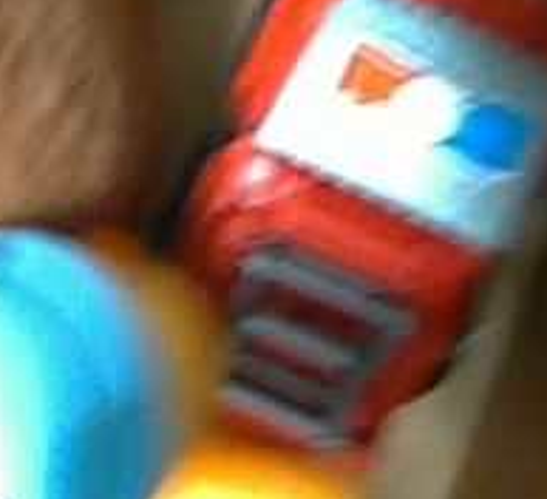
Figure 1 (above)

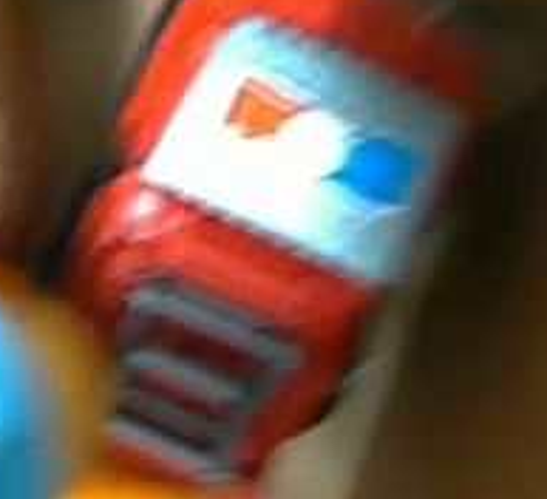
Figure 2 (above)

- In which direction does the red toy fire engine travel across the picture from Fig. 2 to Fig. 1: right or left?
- Right.
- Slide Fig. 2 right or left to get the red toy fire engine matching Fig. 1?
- Right.
